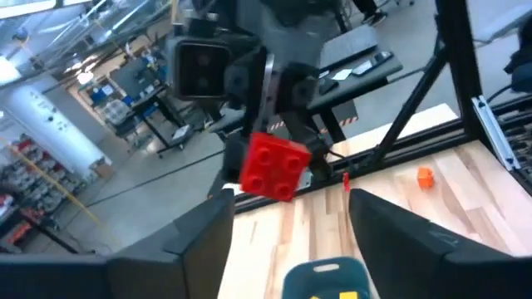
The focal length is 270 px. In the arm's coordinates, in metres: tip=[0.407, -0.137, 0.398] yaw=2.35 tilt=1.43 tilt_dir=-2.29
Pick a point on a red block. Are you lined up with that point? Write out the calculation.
Red block: at (275, 166)
Spot straight below the gripper: below the picture
Gap right in the picture ≈ -0.008 m
Gap up in the picture ≈ 0.035 m
Picture right, in the arm's axes = (cos(yaw), sin(yaw)) = (cos(2.35), sin(2.35)) = (-0.703, 0.711)
Picture up, in the arm's axes = (-sin(yaw), cos(yaw)) = (-0.711, -0.703)
Move = gap right · picture right + gap up · picture up = -0.008 · (-0.703, 0.711) + 0.035 · (-0.711, -0.703) = (-0.019, -0.030) m
Target = tip + move = (0.407, -0.137) + (-0.019, -0.030) = (0.388, -0.167) m
Length of the move = √((-0.019)² + (-0.030)²) = 0.036 m
Lined up (within 0.02 m)? 0.036 ≥ 0.02, so no
